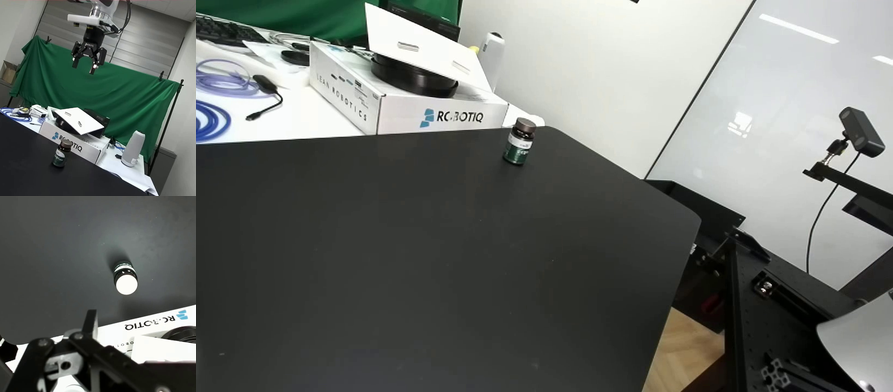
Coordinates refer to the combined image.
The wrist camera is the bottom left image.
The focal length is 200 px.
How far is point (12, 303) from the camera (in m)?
0.642
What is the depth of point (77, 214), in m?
0.531
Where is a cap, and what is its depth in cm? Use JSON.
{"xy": [126, 284], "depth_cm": 50.4}
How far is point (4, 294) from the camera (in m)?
0.625
